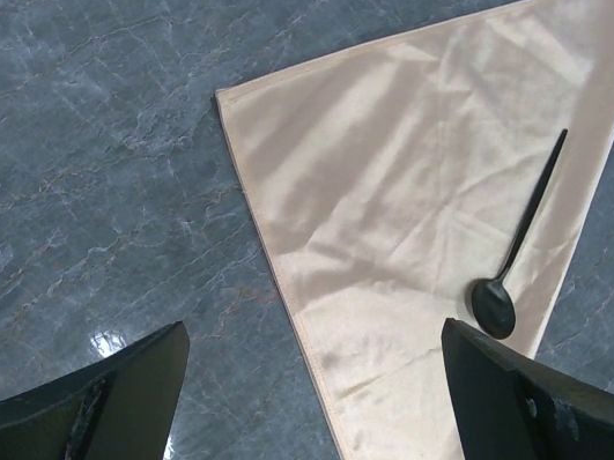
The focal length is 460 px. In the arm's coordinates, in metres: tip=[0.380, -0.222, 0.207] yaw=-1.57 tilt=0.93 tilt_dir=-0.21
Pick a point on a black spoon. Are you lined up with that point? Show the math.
Black spoon: at (493, 309)
Going straight down, the gripper lands at: (246, 307)
Error right in the picture ≈ 0.204 m
Error up in the picture ≈ -0.005 m
Picture right, in the arm's axes = (cos(yaw), sin(yaw)) = (cos(-1.57), sin(-1.57)) = (0.001, -1.000)
Picture up, in the arm's axes = (-sin(yaw), cos(yaw)) = (1.000, 0.001)
Move = error right × picture right + error up × picture up = 0.204 × (0.001, -1.000) + (-0.005) × (1.000, 0.001) = (-0.005, -0.204) m
Goal = tip + move = (0.380, -0.222) + (-0.005, -0.204) = (0.375, -0.426) m
Length of the move = √((-0.005)² + (-0.204)²) = 0.204 m
Lined up (within 0.02 m)? 0.204 ≥ 0.02, so no
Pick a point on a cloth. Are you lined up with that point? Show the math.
Cloth: at (390, 156)
Going straight down, the gripper lands at: (246, 307)
Error right in the picture ≈ 0.114 m
Error up in the picture ≈ 0.119 m
Picture right, in the arm's axes = (cos(yaw), sin(yaw)) = (cos(-1.57), sin(-1.57)) = (0.001, -1.000)
Picture up, in the arm's axes = (-sin(yaw), cos(yaw)) = (1.000, 0.001)
Move = error right × picture right + error up × picture up = 0.114 × (0.001, -1.000) + 0.119 × (1.000, 0.001) = (0.119, -0.114) m
Goal = tip + move = (0.380, -0.222) + (0.119, -0.114) = (0.499, -0.336) m
Length of the move = √(0.119² + (-0.114)²) = 0.165 m
Lined up (within 0.02 m)? 0.165 ≥ 0.02, so no
